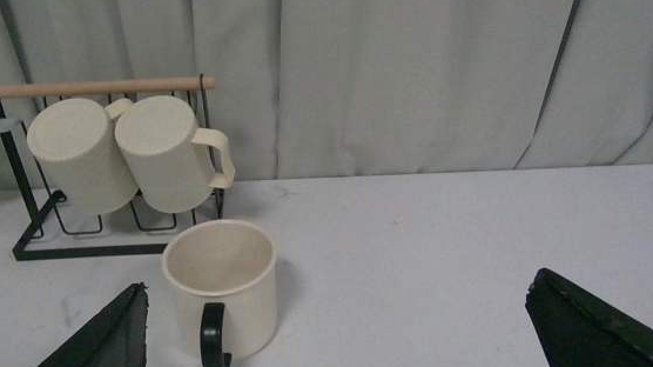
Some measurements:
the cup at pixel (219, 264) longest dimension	11.8 centimeters
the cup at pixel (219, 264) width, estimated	8.2 centimeters
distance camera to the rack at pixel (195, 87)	47.8 centimeters
